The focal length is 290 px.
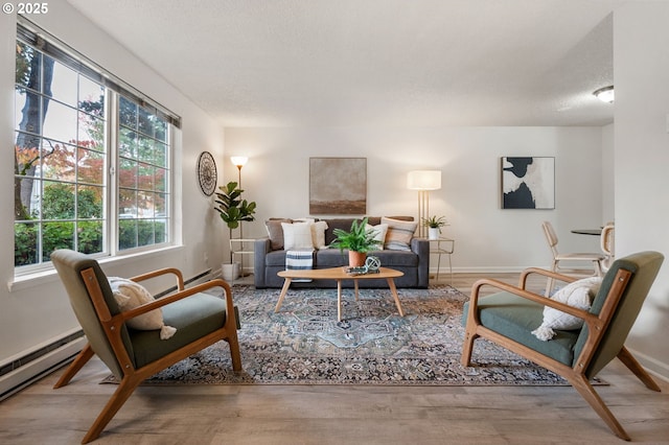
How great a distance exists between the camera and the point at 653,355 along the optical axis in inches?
69.7

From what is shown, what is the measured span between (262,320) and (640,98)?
3.18 m

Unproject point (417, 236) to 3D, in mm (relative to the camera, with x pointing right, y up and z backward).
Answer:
(1341, -228, -4680)

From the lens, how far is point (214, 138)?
4.45 meters

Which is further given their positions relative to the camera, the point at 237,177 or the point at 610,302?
the point at 237,177

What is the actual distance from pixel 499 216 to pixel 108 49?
5.27 meters

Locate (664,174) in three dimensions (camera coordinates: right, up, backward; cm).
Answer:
(196, 28, -172)

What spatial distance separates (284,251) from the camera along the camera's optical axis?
3.82 meters

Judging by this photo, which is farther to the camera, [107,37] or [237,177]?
[237,177]

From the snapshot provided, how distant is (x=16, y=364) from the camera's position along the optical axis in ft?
5.22

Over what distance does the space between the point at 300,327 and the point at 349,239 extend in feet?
2.92

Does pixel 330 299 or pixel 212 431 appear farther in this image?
pixel 330 299

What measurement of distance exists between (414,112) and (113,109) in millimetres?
3427

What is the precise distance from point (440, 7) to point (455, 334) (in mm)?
2373

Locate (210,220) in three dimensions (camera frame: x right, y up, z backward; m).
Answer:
(-1.85, 0.02, -4.32)

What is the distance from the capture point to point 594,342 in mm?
1277

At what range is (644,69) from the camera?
5.95 feet

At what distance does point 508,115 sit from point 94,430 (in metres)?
5.20

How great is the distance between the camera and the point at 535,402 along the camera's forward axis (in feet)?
4.86

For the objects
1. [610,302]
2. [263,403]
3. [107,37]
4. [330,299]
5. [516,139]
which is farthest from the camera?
[516,139]

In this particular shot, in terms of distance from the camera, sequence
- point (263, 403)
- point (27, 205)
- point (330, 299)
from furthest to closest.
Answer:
point (330, 299) > point (27, 205) > point (263, 403)

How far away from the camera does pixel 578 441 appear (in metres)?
1.23

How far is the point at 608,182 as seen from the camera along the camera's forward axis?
460cm
